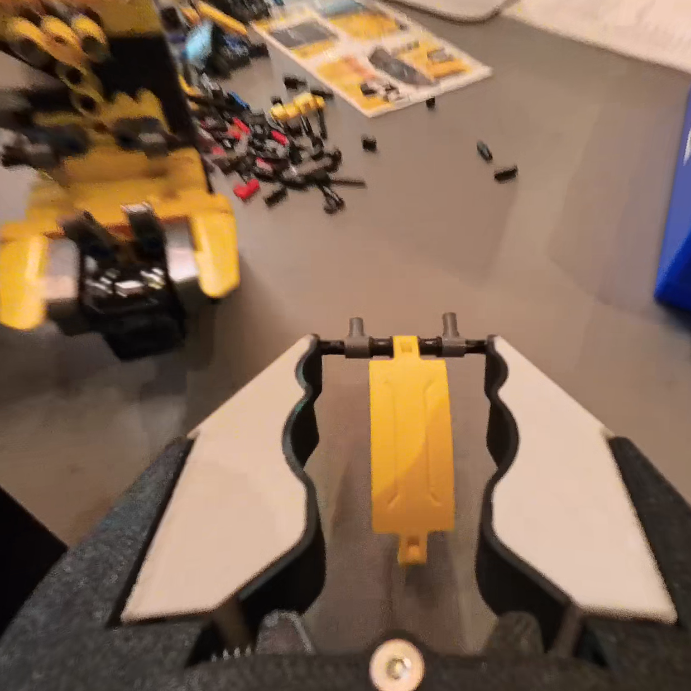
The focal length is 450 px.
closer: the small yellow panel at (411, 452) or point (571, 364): the small yellow panel at (411, 452)
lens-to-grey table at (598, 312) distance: 22.4 centimetres
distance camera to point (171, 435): 19.8 centimetres
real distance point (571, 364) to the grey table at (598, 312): 4.0 centimetres
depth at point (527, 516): 7.0 centimetres
